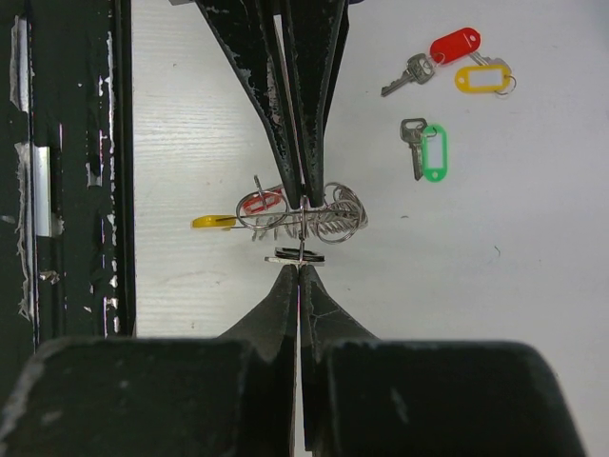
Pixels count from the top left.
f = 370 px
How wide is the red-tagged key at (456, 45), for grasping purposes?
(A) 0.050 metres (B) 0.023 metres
(B)

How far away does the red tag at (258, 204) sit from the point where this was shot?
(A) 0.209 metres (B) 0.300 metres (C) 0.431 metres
(B)

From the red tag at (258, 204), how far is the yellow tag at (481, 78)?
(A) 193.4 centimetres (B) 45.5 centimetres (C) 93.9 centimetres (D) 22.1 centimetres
(D)

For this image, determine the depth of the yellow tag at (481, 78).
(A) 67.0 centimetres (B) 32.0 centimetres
(B)

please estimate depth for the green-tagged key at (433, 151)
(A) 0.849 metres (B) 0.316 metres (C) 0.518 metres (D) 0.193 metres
(B)

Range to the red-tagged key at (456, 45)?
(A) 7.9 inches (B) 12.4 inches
(B)

